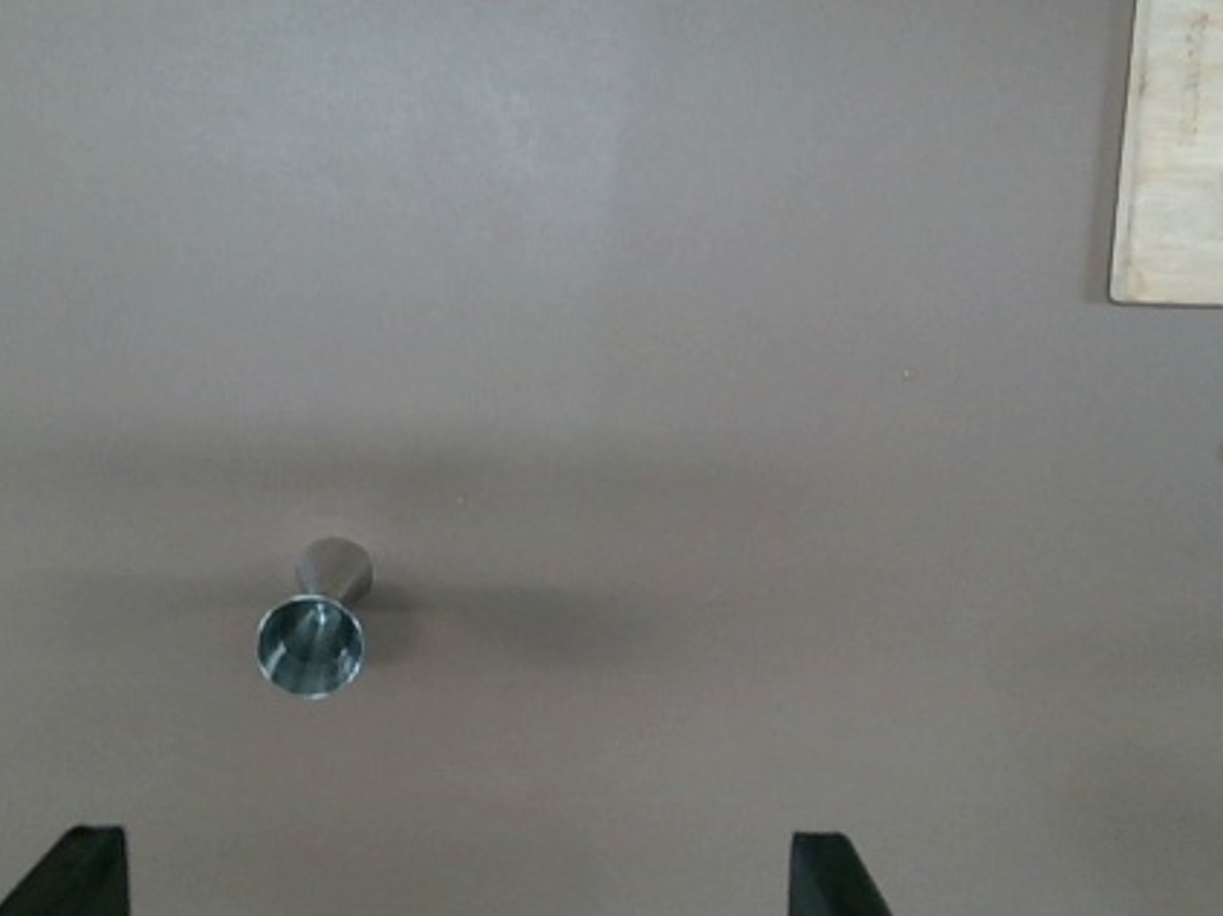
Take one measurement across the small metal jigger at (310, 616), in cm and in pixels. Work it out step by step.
Actual span ≈ 4.0 cm
Opposite edges: (269, 612), (355, 621)
Apparent span = √((355 - 269)² + (621 - 612)²) = 86 px
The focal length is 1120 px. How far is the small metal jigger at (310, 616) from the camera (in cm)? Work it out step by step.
Depth = focal length × actual span / apparent span = 1120 × 4.0 / 86 = 52.1 cm
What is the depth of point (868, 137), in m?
0.592
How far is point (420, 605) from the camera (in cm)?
61.6
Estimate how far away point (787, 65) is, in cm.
58.2
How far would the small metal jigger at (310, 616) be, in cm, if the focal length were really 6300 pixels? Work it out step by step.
Depth = focal length × actual span / apparent span = 6300 × 4.0 / 86 = 293.0 cm
